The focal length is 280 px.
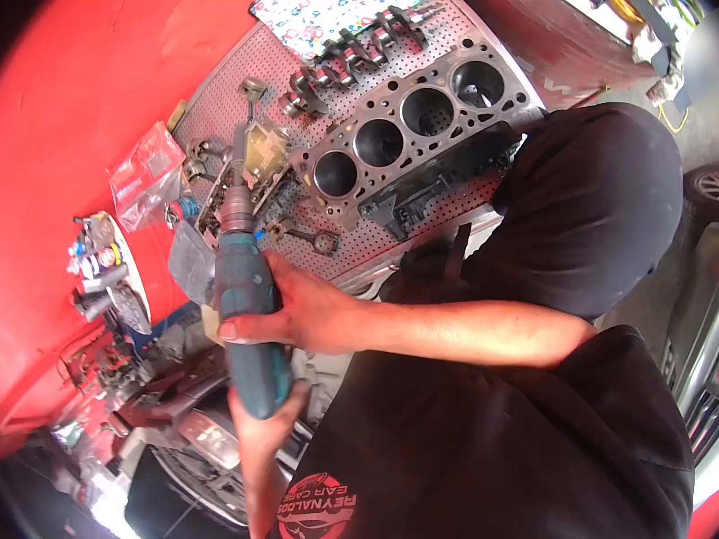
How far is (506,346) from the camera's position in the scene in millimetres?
210

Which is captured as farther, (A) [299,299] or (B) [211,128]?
(B) [211,128]

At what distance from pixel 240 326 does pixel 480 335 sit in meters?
0.196

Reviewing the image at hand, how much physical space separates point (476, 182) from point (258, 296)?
518mm

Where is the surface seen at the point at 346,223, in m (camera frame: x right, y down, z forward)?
(-0.020, -0.072, 0.426)

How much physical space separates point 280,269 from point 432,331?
0.143 metres

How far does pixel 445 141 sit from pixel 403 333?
25.8 cm

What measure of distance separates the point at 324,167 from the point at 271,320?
323mm

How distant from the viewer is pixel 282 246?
801mm

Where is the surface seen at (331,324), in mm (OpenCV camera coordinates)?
(-22, 43, 214)

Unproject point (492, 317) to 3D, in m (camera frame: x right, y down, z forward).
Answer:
(0.117, 0.043, 0.223)

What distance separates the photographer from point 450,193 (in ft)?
1.948

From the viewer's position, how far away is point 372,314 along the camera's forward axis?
22.6 cm

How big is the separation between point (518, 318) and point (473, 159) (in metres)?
0.398

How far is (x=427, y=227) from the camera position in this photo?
63.4cm

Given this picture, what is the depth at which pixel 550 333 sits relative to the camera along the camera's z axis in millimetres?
201

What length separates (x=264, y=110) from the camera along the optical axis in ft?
2.120

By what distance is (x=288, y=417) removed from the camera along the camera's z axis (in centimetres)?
26.4

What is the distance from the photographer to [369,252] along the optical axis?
71.0cm
